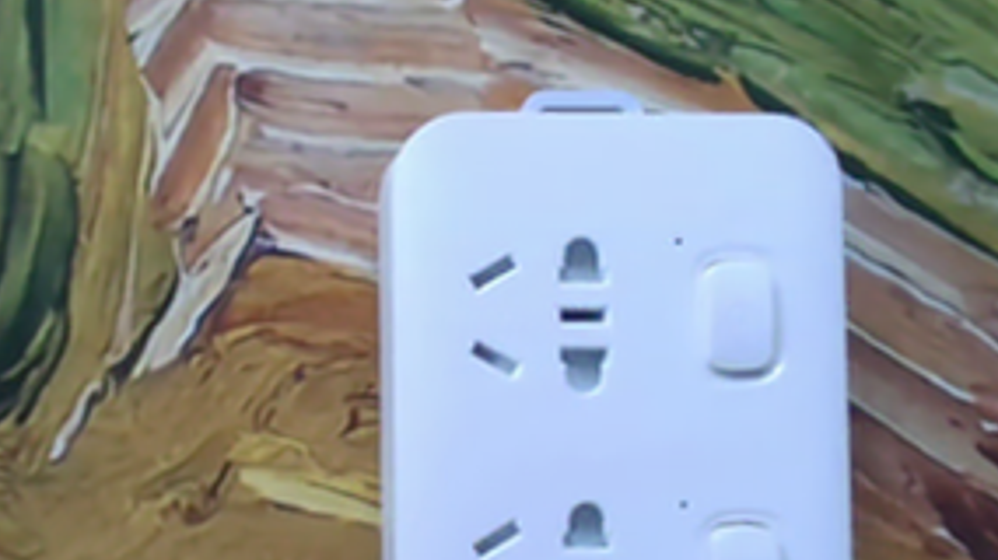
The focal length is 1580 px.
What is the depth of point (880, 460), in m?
0.279
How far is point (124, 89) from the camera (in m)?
0.267
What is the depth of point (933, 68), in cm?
28.3
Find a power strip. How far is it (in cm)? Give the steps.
Pixel: (618, 484)
Opposite edges: (383, 485), (849, 477)
Size in pixels = √((849 − 383)² + (485 − 477)²) = 466 px
Real size ≈ 7.3 cm
Depth = focal length × real size ÷ size in pixels = 1580 × 7.3 ÷ 466 = 24.8 cm
